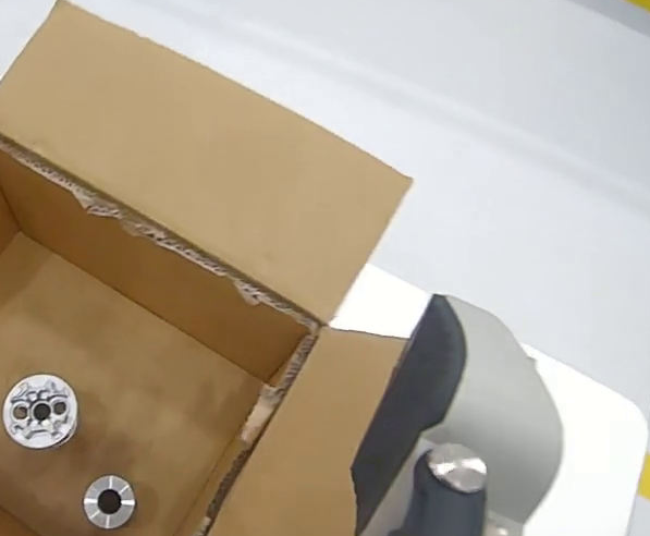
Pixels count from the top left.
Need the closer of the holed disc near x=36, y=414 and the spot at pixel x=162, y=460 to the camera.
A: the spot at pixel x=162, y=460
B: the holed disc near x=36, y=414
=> B
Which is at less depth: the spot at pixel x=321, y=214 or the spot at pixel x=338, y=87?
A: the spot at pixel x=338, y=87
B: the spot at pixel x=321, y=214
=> B
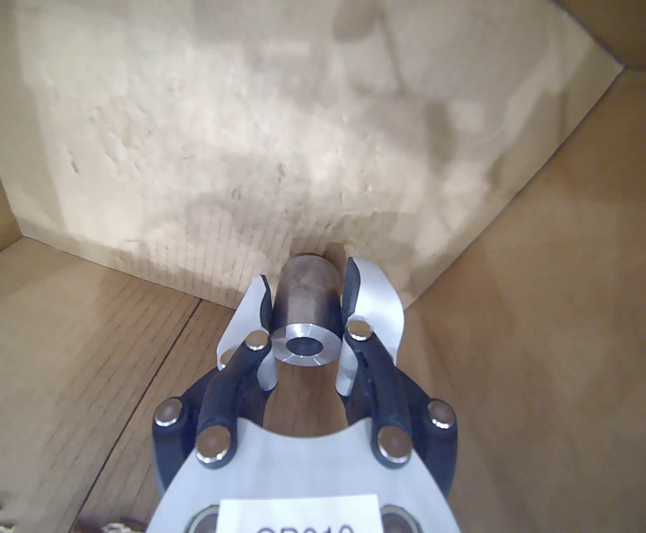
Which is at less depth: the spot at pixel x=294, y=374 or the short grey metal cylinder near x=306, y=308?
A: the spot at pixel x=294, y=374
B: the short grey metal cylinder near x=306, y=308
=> B
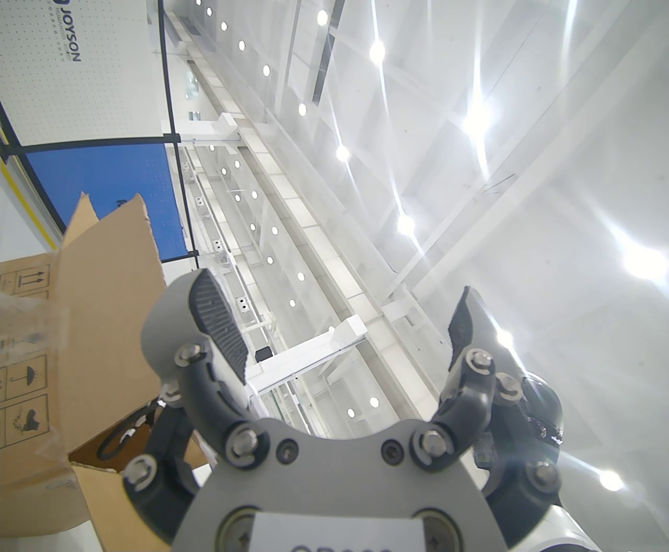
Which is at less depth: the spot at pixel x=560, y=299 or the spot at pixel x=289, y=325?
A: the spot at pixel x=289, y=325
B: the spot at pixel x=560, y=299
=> B
